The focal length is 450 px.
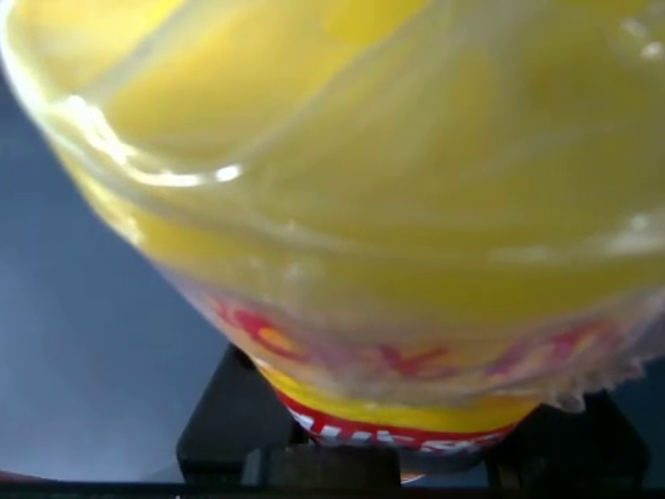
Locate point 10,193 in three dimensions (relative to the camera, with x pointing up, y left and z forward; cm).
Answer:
(3.7, 21.4, 31.0)

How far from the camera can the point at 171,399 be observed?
0.224 m

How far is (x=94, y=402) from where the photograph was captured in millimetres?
224

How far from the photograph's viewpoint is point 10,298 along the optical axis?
0.261m

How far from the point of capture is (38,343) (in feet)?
0.801

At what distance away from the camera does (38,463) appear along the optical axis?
0.209 metres

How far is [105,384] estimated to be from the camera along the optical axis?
22.9 cm

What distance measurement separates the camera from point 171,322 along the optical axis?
0.248 metres

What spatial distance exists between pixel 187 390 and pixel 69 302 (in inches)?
3.56

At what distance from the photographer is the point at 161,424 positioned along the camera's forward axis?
0.217m

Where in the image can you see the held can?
(377, 208)

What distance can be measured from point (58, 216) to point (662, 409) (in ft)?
1.156

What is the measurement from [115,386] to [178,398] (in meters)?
0.033

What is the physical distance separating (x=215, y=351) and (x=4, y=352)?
0.109 metres

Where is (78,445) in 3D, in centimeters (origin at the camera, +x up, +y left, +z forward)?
(-9.0, 11.7, 21.3)
